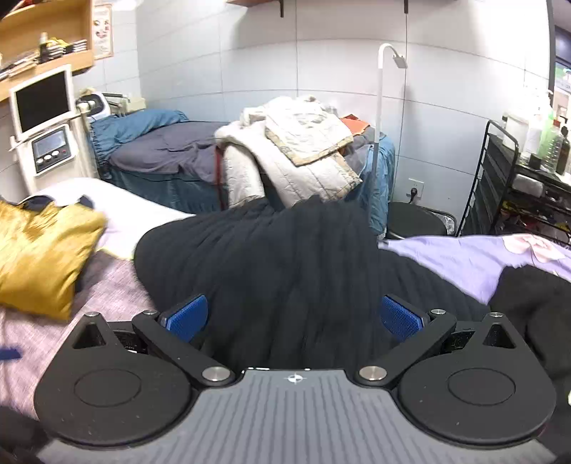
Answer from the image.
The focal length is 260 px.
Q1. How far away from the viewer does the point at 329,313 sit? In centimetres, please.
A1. 17.0 centimetres

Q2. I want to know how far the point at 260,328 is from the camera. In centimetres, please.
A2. 16.0 centimetres

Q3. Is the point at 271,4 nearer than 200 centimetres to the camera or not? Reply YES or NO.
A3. YES

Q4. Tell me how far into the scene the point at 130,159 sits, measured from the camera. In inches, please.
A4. 47.5 inches

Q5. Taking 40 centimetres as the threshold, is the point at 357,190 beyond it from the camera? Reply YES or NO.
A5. YES

